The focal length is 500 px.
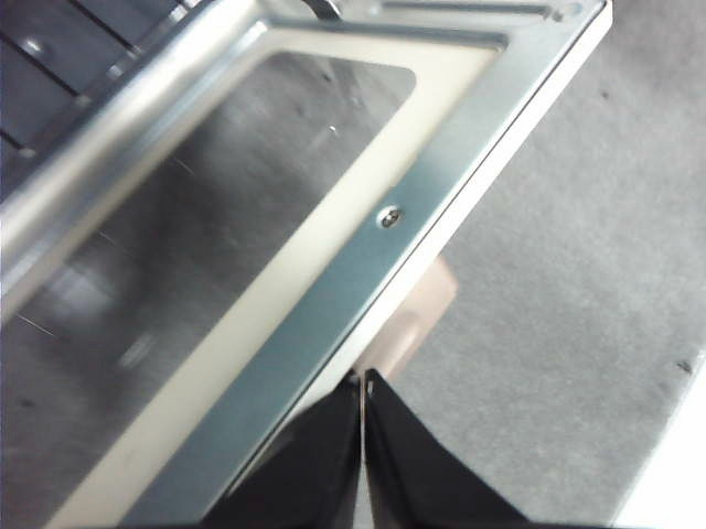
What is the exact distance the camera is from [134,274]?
0.240 m

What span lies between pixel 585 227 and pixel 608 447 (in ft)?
0.382

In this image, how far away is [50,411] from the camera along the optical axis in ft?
0.743

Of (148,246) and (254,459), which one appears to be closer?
(254,459)

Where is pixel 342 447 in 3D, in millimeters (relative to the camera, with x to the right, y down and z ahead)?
(-3, 31, 85)

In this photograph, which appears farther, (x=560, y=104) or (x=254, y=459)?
(x=560, y=104)

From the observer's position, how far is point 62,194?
21.3 centimetres

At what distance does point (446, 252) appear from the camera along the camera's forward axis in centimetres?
26.4

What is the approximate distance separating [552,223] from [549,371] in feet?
0.263

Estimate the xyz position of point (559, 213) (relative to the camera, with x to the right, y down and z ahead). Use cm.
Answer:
(10.9, -2.9, 27.7)

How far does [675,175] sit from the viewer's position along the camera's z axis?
292 mm

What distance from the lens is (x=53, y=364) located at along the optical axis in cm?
23.0

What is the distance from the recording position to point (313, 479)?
7.5 cm

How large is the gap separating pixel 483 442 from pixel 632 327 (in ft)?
0.340

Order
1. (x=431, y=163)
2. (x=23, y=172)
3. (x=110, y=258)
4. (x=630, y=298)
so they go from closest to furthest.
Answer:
(x=431, y=163)
(x=23, y=172)
(x=110, y=258)
(x=630, y=298)

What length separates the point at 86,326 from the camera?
0.768ft

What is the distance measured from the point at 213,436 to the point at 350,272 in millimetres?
45
